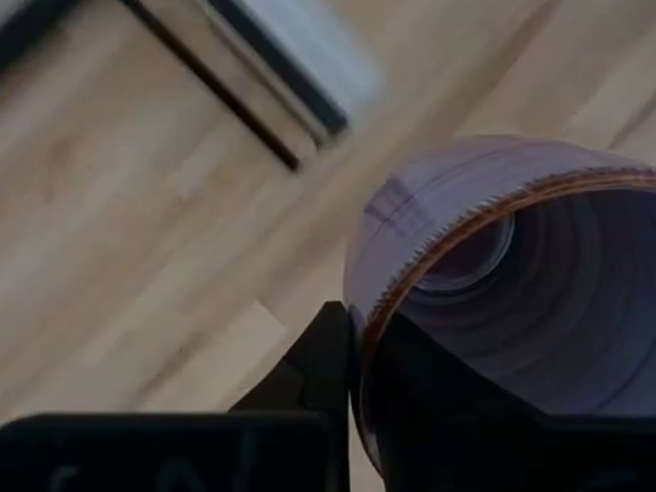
Input: Guess how far the point at column 57, row 194 is from the lens. Answer in inches.
Output: 13.5
Input: What's the depth to the point at column 315, row 349? Answer in inches.
Output: 3.1
Input: Find the depth of the point at column 178, row 72. Answer in inches.
Output: 13.9
